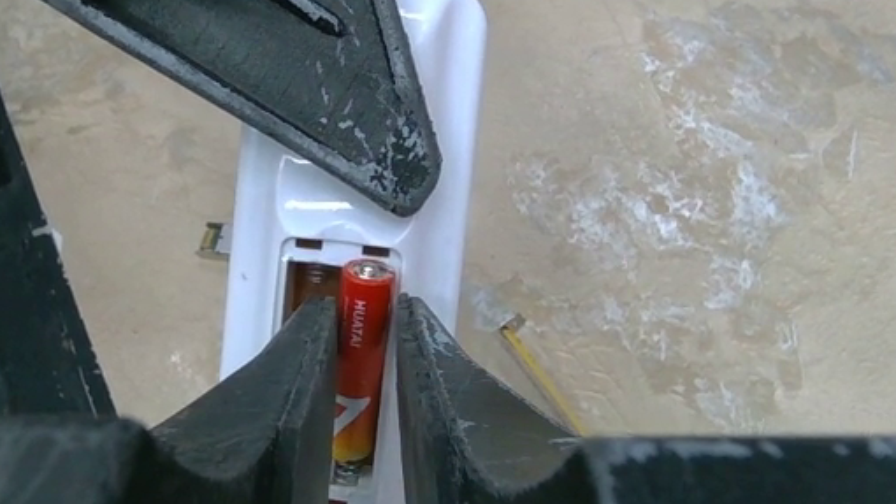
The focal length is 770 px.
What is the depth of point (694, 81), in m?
0.297
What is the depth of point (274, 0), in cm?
14.0
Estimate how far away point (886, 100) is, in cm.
27.3
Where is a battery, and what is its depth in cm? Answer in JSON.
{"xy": [368, 280], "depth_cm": 14.3}
